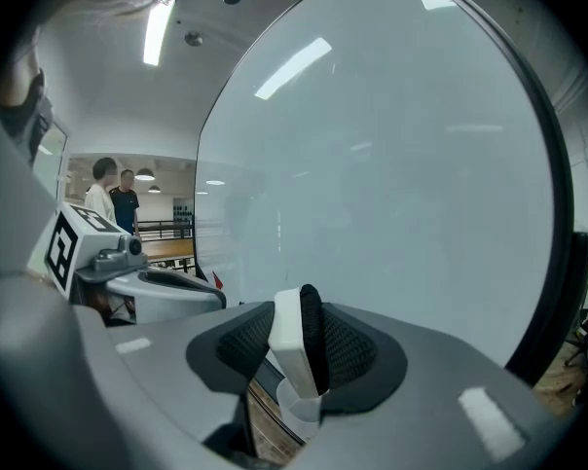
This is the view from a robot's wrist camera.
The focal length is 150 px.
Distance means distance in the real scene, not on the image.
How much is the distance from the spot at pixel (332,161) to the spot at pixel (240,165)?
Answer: 9.0 in
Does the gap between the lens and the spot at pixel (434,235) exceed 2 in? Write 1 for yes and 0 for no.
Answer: 1
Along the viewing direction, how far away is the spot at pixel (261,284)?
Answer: 10.1 in
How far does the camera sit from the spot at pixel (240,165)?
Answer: 11.4 in
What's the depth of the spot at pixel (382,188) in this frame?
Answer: 4.2 in
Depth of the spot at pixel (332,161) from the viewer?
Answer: 5.4 in
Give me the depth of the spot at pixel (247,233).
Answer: 11.0 in
